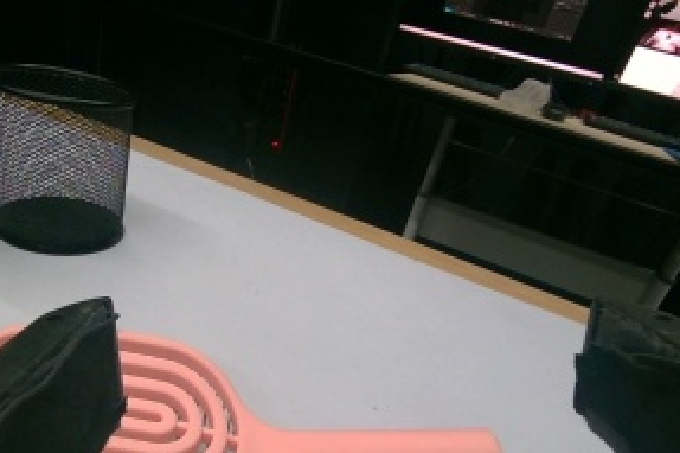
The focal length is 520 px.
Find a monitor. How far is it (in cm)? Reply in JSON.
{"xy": [562, 36], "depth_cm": 142.0}
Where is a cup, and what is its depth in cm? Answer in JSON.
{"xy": [60, 110], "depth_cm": 28.5}
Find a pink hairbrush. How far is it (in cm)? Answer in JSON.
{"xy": [193, 444], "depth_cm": 18.3}
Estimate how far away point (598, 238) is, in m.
1.609
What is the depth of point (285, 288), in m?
0.359
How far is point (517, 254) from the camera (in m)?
1.720
